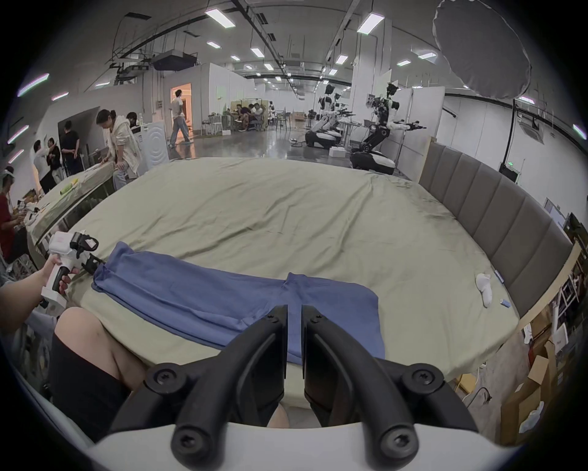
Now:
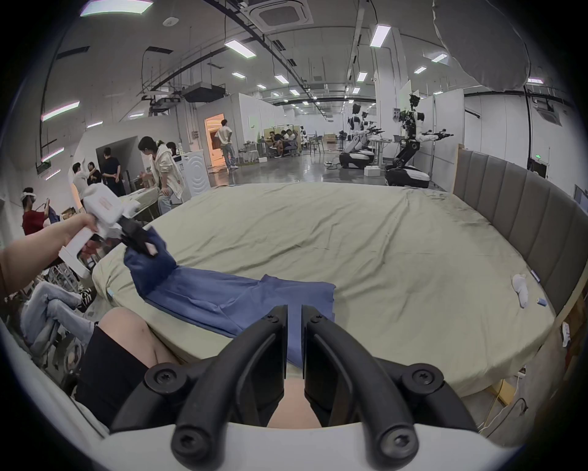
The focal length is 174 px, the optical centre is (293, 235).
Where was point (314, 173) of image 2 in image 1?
[278, 149]
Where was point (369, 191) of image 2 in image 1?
[331, 172]
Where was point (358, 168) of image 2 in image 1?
[323, 148]
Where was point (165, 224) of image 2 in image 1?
[116, 202]
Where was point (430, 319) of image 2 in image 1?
[390, 316]
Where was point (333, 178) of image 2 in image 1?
[296, 155]
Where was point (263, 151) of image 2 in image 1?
[227, 124]
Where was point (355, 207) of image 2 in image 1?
[315, 188]
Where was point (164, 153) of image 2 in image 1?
[122, 124]
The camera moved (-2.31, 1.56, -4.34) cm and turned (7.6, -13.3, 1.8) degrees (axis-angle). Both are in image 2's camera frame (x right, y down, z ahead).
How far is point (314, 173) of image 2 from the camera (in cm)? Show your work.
Match in image 1: (278, 149)
Lens distortion: too large to triangulate
Depth ≈ 371.8 cm
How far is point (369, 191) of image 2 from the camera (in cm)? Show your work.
Match in image 1: (331, 172)
Lens distortion: small
Corrected for the turn = (331, 172) rotated by (-7.6, 13.3, -1.8) degrees = (372, 191)
Shift in x = 372 − 369 = 3 px, too small to triangulate
Depth ≈ 94.9 cm
